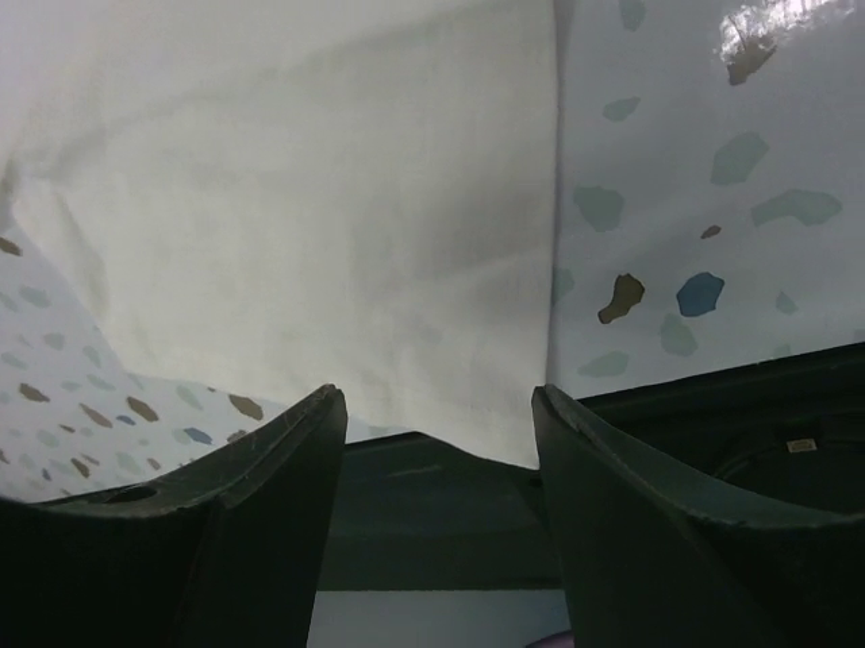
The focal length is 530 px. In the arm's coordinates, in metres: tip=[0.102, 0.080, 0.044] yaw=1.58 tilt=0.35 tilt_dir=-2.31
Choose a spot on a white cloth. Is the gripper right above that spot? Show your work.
White cloth: pixel (289, 196)
Going straight down, the gripper lands at: (471, 313)
Gap right in the image ≈ -0.061 m
Gap up in the image ≈ 0.037 m
Image right, in the arm's axes = (cos(yaw), sin(yaw)) = (cos(1.58), sin(1.58)) = (-0.009, 1.000)
Image up, in the arm's axes = (-sin(yaw), cos(yaw)) = (-1.000, -0.009)
Move = gap right × image right + gap up × image up = -0.061 × (-0.009, 1.000) + 0.037 × (-1.000, -0.009) = (-0.036, -0.061) m
Goal = tip + move = (0.102, 0.080) + (-0.036, -0.061) = (0.066, 0.019) m
Length of the move = √((-0.036)² + (-0.061)²) = 0.071 m
Lined up (within 0.02 m)? 0.071 ≥ 0.02, so no
